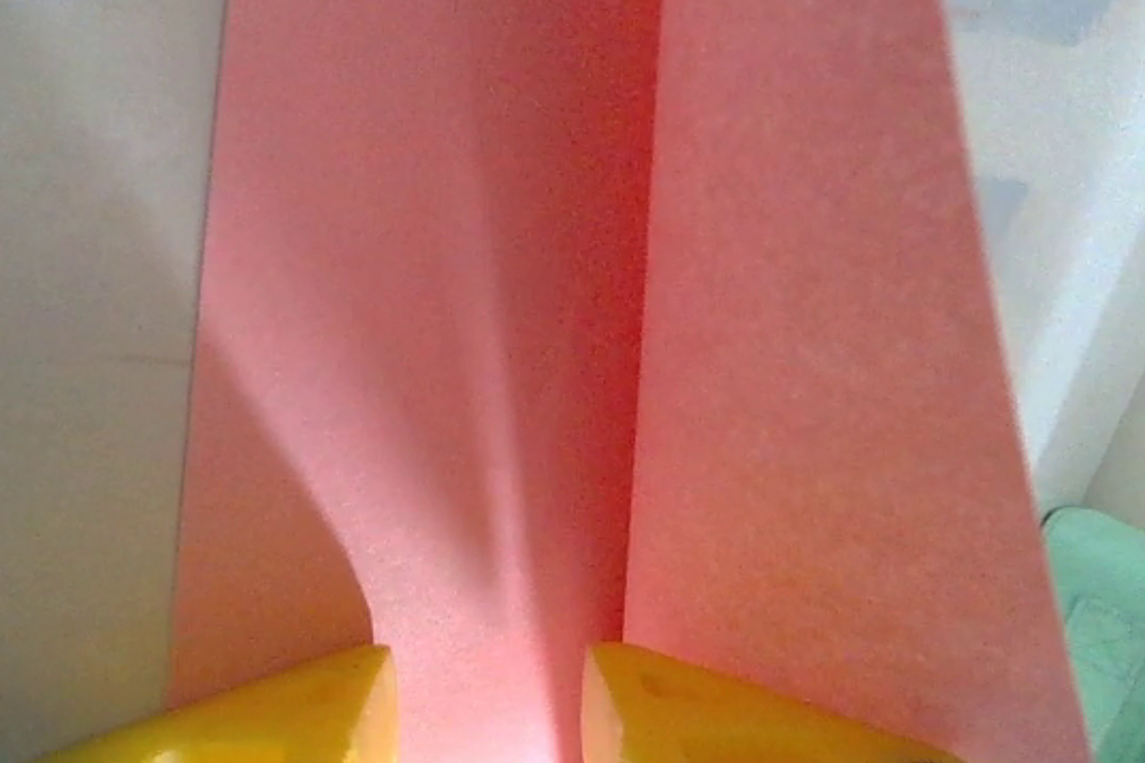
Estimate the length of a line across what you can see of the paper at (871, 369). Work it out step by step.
True span ~ 3.9 cm
Opposite edges: (638, 415), (1000, 344)
Span in pixels = sqrt((1000 - 638)**2 + (415 - 344)**2) = 369 px
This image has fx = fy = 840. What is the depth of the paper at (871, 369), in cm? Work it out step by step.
Distance from the camera = focal length * true span / span in pixels = 840 * 3.9 / 369 = 8.9 cm
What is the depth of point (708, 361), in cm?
9.0
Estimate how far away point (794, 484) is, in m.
0.084
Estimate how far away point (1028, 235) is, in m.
0.220
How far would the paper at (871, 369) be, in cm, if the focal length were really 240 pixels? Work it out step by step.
Distance from the camera = focal length * true span / span in pixels = 240 * 3.9 / 369 = 2.5 cm
